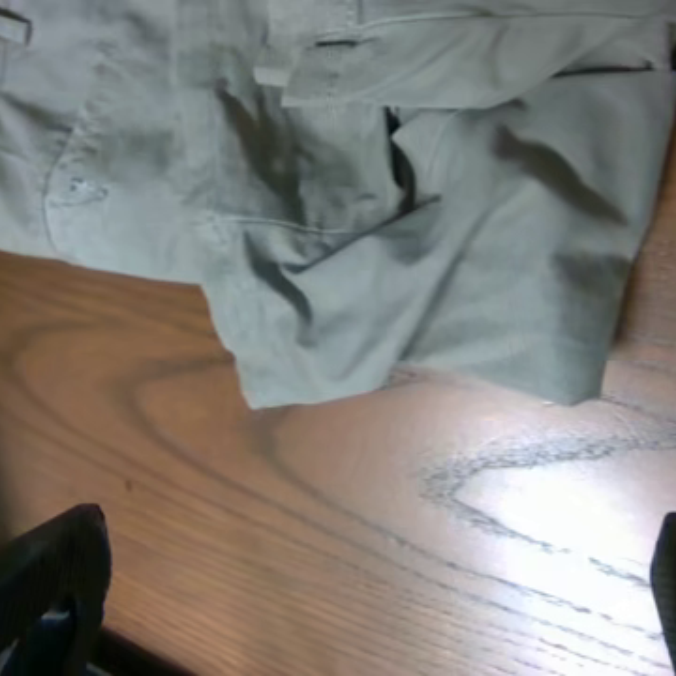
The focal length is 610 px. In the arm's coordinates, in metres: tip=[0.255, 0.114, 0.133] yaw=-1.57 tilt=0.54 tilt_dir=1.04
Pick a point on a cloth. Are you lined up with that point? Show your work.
Cloth: at (372, 162)
Spot straight below the gripper: (543, 396)
Gap right in the picture ≈ -0.062 m
Gap up in the picture ≈ 0.074 m
Picture right, in the arm's axes = (cos(yaw), sin(yaw)) = (cos(-1.57), sin(-1.57)) = (0.001, -1.000)
Picture up, in the arm's axes = (-sin(yaw), cos(yaw)) = (1.000, 0.001)
Move = gap right × picture right + gap up × picture up = -0.062 × (0.001, -1.000) + 0.074 × (1.000, 0.001) = (0.074, 0.062) m
Goal = tip + move = (0.255, 0.114) + (0.074, 0.062) = (0.329, 0.176) m
Distance to move = √(0.074² + 0.062²) = 0.097 m
Lined up (within 0.02 m)? 0.097 ≥ 0.02, so no
